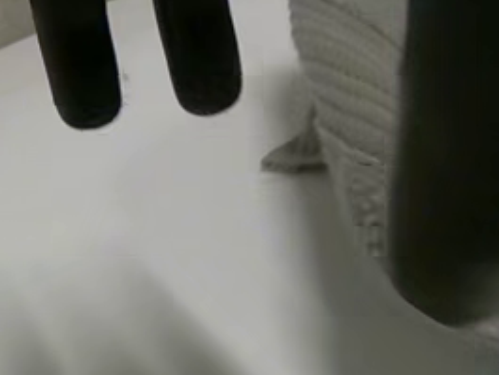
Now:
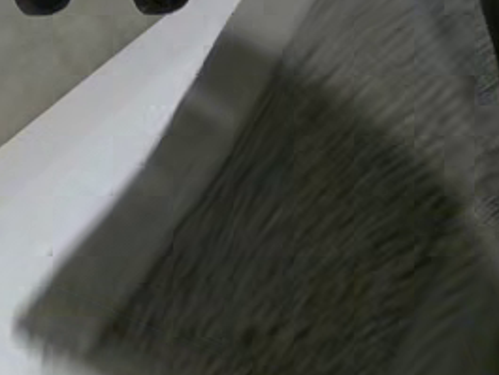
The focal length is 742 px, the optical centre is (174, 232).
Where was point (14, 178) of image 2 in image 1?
out of view
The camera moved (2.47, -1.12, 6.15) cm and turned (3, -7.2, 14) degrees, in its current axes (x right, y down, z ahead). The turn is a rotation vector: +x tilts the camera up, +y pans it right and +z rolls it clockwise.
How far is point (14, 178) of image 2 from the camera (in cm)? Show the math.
Match in image 1: out of view, so can't triangulate
Depth by eye ≈ 48.8 cm
